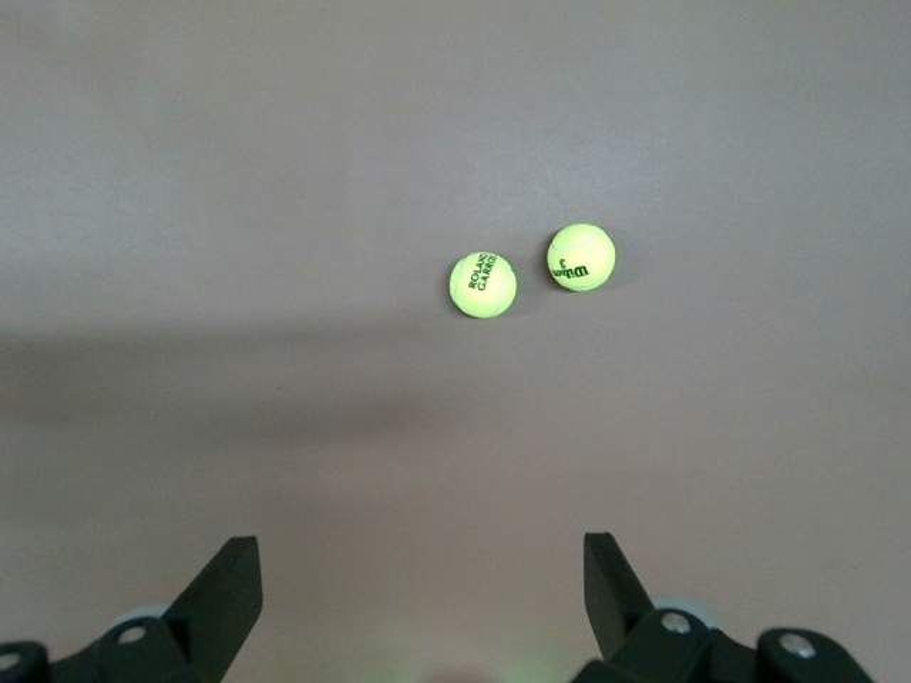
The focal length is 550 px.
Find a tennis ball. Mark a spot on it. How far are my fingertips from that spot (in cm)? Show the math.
Where the fingertips would meet: at (422, 544), depth ≈ 16.4 cm
Tennis ball: at (481, 281), depth ≈ 54.4 cm
Forward = object depth - fingertip depth = 54.4 - 16.4 = 38.0 cm
Right of the fingertips ≈ 3.4 cm
Down from the fingertips ≈ -12.2 cm
Total distance = √(forward² + right² + down²) = √(38.0² + 3.4² + (-12.2)²) = 40.1 cm
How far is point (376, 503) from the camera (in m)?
0.653
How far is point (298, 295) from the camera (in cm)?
61.0
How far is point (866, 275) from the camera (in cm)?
59.5
